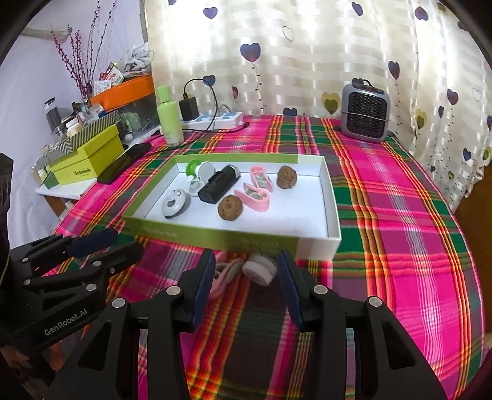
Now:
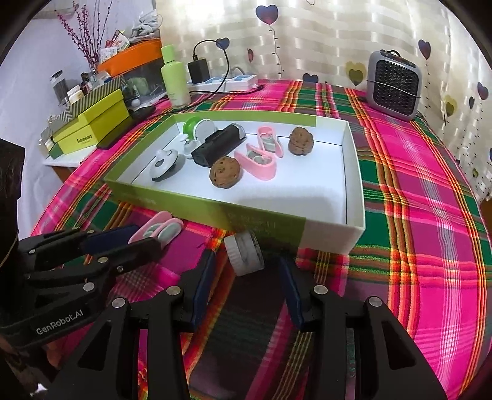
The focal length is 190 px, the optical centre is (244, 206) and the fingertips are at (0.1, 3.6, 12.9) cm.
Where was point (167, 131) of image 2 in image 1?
[170, 171]
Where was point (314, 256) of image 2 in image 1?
[306, 264]
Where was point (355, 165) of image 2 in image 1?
[331, 192]
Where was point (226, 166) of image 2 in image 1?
[232, 203]
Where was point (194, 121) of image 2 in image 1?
[195, 163]
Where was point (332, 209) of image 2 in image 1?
[316, 228]
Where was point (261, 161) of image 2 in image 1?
[258, 196]
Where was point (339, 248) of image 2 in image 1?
[324, 256]
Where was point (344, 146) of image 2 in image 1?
[322, 177]
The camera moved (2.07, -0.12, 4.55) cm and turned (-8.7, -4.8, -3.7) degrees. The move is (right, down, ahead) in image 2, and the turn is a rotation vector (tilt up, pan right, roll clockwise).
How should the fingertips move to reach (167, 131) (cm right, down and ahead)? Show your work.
Match in image 1: (170, 171)
Lens distortion: too large to triangulate
Estimated depth ≈ 24.3 cm
Right of the camera ≈ -11.1 cm
Down from the camera ≈ -10.9 cm
From the fingertips = (right, down, depth) - fingertips = (-11.1, -10.9, 24.3) - (0.1, 3.6, 12.9) = (-11.2, -14.5, 11.4) cm
Between the fingers? no
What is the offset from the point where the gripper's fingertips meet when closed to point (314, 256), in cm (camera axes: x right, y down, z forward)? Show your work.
Match in image 1: (306, 264)
Lens distortion: too large to triangulate
Estimated depth ≈ 12.3 cm
Right of the camera ≈ 4.9 cm
Down from the camera ≈ 3.5 cm
From the fingertips = (right, down, depth) - fingertips = (4.9, 3.5, 12.3) - (0.1, 3.6, 12.9) = (4.8, -0.1, -0.6) cm
Between the fingers? maybe
